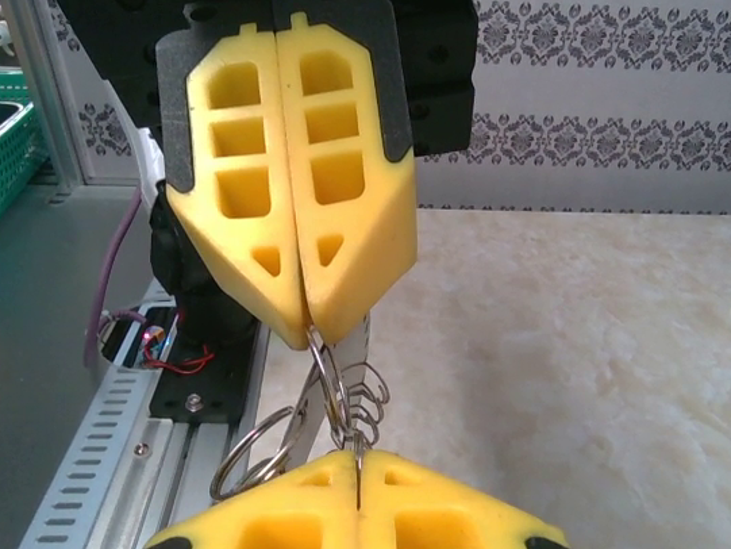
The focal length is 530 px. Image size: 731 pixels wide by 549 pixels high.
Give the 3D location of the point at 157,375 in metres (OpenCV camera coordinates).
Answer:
(-0.172, 0.083, 0.436)

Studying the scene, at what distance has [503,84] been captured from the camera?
2.206ft

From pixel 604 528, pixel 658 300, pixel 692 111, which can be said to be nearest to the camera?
pixel 604 528

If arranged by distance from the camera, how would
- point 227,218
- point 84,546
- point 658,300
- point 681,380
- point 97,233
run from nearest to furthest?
point 227,218 < point 84,546 < point 681,380 < point 658,300 < point 97,233

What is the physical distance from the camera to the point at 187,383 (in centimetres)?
42.0

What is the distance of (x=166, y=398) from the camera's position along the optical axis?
0.409 meters

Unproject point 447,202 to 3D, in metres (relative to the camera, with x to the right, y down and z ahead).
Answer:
(0.117, -0.103, 0.761)

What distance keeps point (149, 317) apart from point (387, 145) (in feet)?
1.462

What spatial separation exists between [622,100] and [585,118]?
0.159 feet

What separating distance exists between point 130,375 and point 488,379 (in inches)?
11.73

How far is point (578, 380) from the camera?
1.480 feet

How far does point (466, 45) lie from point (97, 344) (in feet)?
1.408

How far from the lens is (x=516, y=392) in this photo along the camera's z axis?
0.437 meters

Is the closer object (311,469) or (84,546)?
(311,469)

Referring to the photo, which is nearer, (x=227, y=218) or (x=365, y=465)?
(x=365, y=465)

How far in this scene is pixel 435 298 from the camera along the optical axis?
53.7cm

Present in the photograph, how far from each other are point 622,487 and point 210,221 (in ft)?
1.223

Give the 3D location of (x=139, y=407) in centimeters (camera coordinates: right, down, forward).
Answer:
(-17.5, 10.3, 40.7)

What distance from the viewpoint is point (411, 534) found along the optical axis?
0.237ft

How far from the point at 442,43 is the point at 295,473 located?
114 millimetres

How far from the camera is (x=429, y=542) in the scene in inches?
2.89

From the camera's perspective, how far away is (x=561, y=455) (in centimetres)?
38.9
